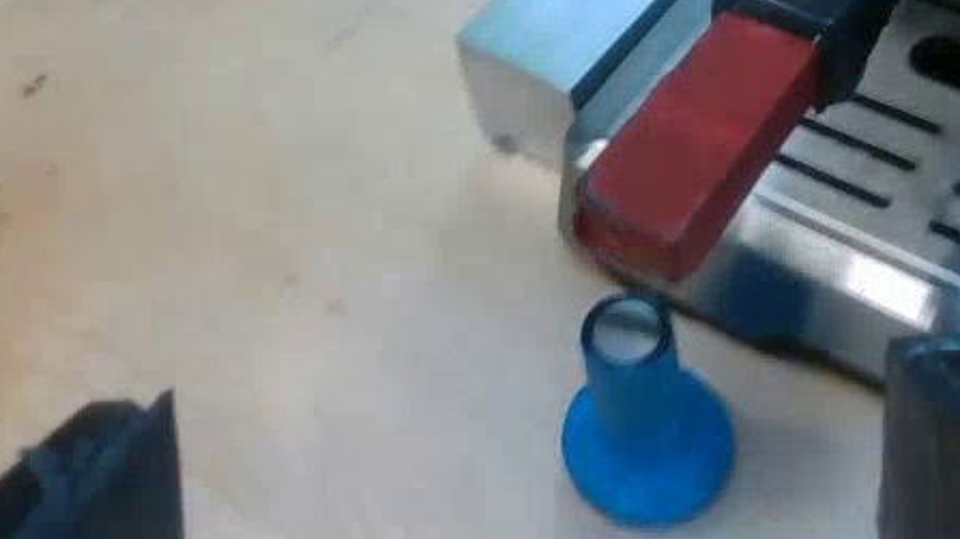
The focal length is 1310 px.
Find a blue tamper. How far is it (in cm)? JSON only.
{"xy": [647, 434], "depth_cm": 35.4}
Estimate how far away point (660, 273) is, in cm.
21.2
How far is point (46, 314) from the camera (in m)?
0.465
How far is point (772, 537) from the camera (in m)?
0.366
